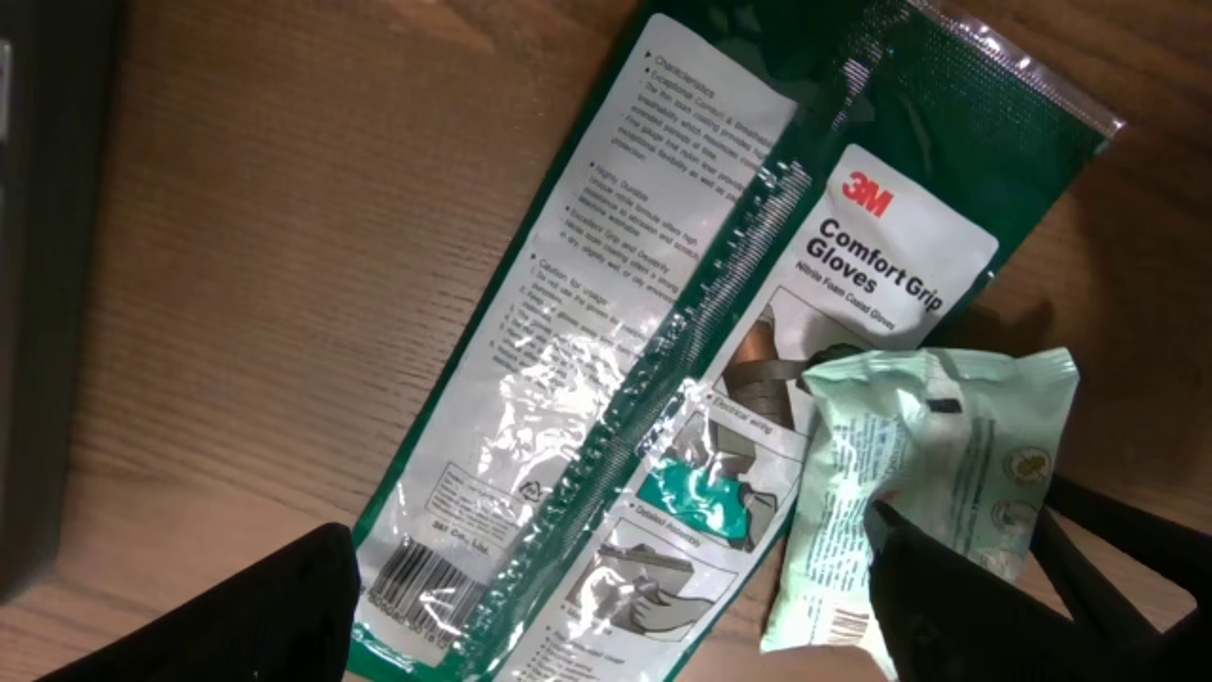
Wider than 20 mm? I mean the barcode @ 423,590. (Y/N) Y.
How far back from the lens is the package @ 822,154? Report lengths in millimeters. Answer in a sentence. The distance between the lens and the package @ 822,154 is 184 mm.
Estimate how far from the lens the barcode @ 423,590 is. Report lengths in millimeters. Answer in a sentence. Looking through the camera, the barcode @ 423,590 is about 240 mm away.
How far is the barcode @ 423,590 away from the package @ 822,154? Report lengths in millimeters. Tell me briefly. Straight-line distance, the barcode @ 423,590 to the package @ 822,154: 214 mm.
